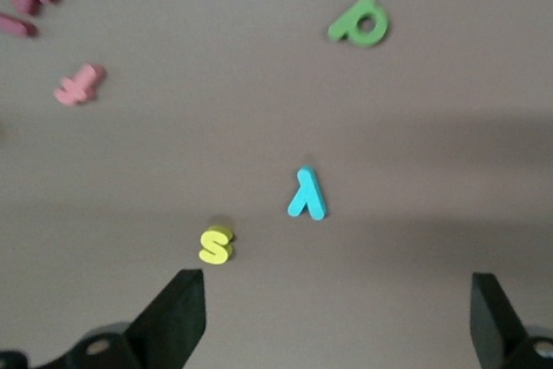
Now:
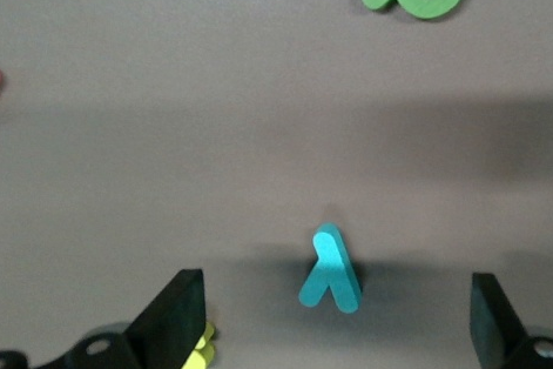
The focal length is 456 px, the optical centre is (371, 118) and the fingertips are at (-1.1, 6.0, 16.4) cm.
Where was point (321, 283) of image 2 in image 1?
[301, 201]
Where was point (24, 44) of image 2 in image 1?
[120, 51]
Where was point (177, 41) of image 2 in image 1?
[217, 54]
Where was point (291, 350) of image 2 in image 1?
[282, 246]
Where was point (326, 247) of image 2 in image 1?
[305, 179]
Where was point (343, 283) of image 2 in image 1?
[315, 201]
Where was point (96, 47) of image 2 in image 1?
[166, 55]
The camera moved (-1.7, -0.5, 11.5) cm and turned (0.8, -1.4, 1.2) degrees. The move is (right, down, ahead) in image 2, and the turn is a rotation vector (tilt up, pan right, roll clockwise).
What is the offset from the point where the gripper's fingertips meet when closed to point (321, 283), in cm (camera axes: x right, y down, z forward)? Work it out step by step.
In image 1: (301, 201)
Lens distortion: small
Without the rotation = (301, 201) rotated by (-0.8, 1.4, -1.2) degrees = (314, 209)
Shift in y = 209 - 283 = -74 px
Pixels from centre = 209 - 118 = 91 px
Depth = (focal length * move down - pixels from centre * move ahead) / shift = (456 * (-0.5) - 91 * 11.5) / (-74) = (-228 - 1046.5) / (-74) = -1274.5 / (-74) = 17.2 cm
Right of the camera = (x - centre x) * depth / focal length = (321 - 371) * 17.2 / 456 = -1.9 cm
Down from the camera = (y - centre y) * depth / focal length = (283 - 118) * 17.2 / 456 = 6.2 cm
From the fingertips = (right, down, depth) - fingertips = (-1.9, 6.2, 17.2) - (-1.1, 6.0, 16.4) = (-0.8, 0.2, 0.8) cm
Would the fingertips close on that exact spot? maybe
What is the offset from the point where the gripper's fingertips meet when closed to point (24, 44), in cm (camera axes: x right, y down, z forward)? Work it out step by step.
In image 1: (120, 51)
Lens distortion: small
Without the rotation = (120, 51) rotated by (-0.8, 1.4, -1.2) degrees = (134, 63)
Shift in x = 134 - 24 = 110 px
Pixels from centre = 134 - 371 = -237 px
Depth = (focal length * move right - pixels from centre * move ahead) / shift = (456 * (-1.7) - (-237) * 11.5) / 110 = (-775.2 - (-2725.5)) / 110 = 1950.3 / 110 = 17.7 cm
Right of the camera ≈ -13.7 cm
Down from the camera ≈ -2.9 cm
From the fingertips = (right, down, depth) - fingertips = (-13.7, -2.9, 17.7) - (-1.1, 6.0, 16.4) = (-12.6, -8.9, 1.3) cm
Would the fingertips close on that exact spot? no
